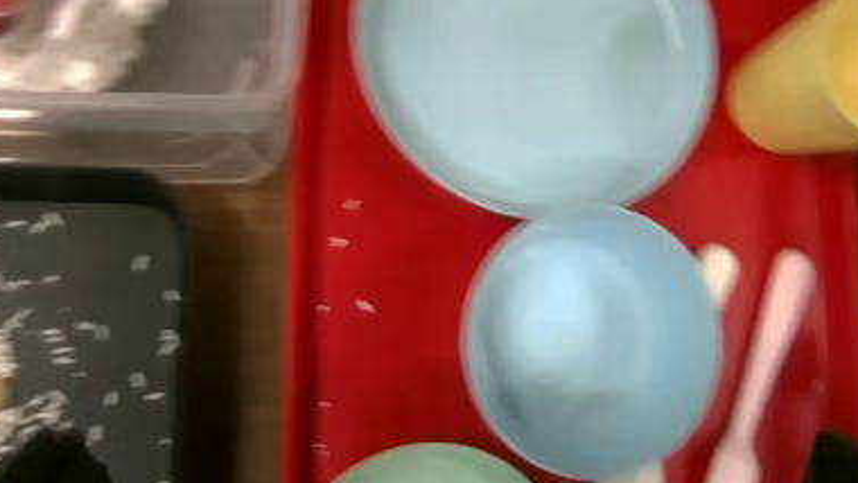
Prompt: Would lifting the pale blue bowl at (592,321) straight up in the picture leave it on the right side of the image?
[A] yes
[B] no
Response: [A]

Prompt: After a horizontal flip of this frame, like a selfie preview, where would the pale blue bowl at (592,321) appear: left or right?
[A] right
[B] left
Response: [B]

